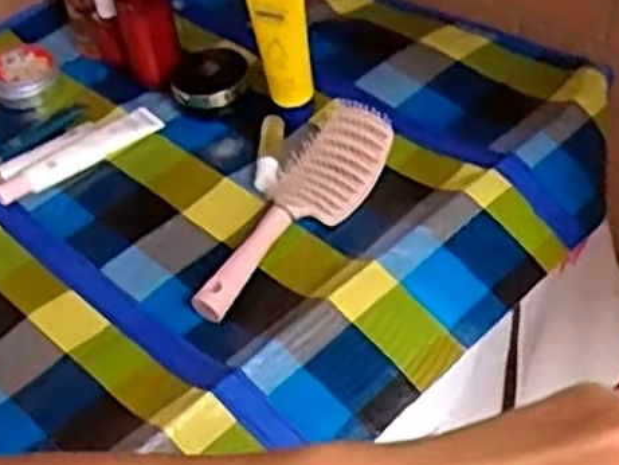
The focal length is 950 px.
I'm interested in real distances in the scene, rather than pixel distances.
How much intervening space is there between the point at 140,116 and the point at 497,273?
0.387m

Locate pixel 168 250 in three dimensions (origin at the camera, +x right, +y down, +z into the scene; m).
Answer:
(-0.120, 0.016, 0.812)

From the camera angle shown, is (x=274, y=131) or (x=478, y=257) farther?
(x=274, y=131)

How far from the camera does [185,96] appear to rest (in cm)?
91.8

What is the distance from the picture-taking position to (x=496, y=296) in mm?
746

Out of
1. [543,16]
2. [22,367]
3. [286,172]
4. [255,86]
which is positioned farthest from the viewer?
[543,16]

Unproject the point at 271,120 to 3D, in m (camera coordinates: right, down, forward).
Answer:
(-0.035, -0.104, 0.898)

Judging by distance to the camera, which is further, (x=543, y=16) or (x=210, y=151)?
(x=543, y=16)

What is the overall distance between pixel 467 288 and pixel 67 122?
0.428 m

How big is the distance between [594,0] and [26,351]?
0.658m

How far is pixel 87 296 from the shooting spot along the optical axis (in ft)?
2.585

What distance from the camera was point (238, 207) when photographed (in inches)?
32.92

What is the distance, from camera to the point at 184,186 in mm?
861

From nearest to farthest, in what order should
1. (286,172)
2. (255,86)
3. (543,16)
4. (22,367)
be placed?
(22,367)
(286,172)
(255,86)
(543,16)

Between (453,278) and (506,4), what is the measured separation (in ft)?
1.523

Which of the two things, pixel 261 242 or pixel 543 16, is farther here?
pixel 543 16

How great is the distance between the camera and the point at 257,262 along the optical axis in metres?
0.766

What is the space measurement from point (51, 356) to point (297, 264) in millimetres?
205

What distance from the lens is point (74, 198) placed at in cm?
87.8

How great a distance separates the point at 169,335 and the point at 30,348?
0.109 m

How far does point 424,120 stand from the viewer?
2.987ft

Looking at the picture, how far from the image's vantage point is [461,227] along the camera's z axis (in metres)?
0.775

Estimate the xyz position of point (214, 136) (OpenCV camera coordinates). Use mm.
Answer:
(-92, -92, 927)
